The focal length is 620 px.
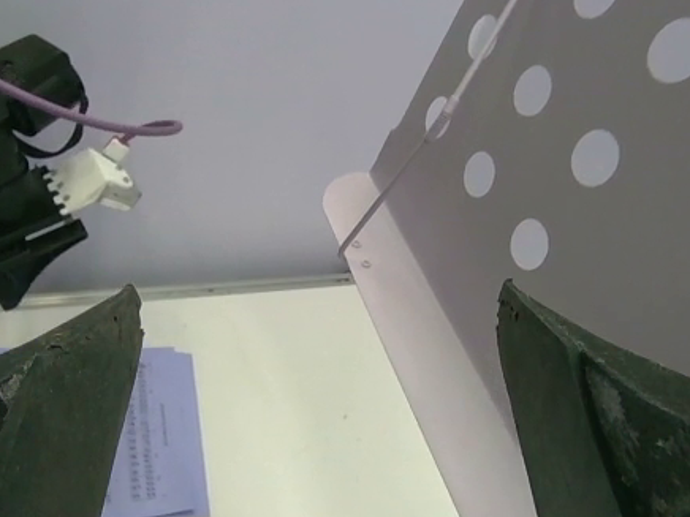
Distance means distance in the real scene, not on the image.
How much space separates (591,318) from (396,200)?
132mm

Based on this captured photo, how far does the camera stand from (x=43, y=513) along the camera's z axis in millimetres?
102

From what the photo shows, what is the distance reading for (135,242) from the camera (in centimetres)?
82.4

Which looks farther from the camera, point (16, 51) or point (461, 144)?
point (16, 51)

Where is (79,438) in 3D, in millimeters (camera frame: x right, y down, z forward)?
(-49, 33, 115)

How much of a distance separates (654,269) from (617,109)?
5.6cm

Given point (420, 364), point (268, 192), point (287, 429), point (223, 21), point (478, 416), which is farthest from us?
point (268, 192)

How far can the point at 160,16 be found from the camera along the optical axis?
632 millimetres

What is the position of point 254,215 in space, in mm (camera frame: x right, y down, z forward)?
(-129, -61, 881)

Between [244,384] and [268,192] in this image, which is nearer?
[244,384]

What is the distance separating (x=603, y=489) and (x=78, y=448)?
0.089 m

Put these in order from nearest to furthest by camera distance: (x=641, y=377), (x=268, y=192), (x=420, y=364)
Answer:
1. (x=641, y=377)
2. (x=420, y=364)
3. (x=268, y=192)

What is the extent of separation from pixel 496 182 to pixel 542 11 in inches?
2.75

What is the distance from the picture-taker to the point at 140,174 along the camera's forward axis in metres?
0.754

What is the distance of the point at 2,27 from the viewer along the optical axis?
0.577 m

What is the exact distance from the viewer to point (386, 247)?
12.15 inches

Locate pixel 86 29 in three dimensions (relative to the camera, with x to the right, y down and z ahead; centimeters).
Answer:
(-26.1, -23.1, 61.0)

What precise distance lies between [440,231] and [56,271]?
0.663 m

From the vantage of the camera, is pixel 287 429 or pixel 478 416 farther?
pixel 287 429

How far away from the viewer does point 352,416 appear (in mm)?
786

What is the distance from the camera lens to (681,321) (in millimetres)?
183

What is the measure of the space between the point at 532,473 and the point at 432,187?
0.186 m

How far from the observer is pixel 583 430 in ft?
0.325
